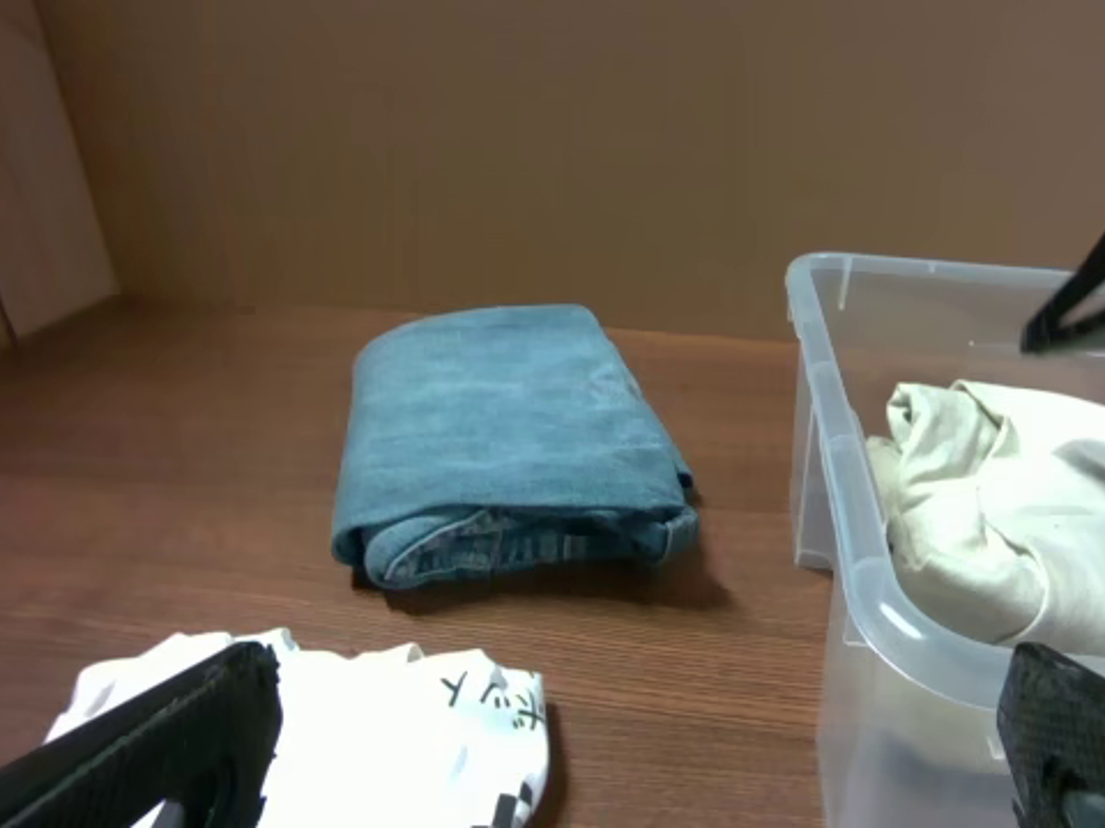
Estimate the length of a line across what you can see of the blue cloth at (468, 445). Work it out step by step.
Real size ~ 16.3 cm
Endpoints: (345, 458), (661, 426)
Size in the image = sqrt((661 - 345)**2 + (458 - 426)**2) = 318 px
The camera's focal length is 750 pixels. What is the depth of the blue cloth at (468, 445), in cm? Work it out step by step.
Depth = focal length * real size / size in the image = 750 * 16.3 / 318 = 38.4 cm
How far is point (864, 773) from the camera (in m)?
0.215
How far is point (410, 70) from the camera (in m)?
0.542
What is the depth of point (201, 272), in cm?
63.7
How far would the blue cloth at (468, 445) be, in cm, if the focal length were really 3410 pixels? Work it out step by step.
Depth = focal length * real size / size in the image = 3410 * 16.3 / 318 = 174.8 cm
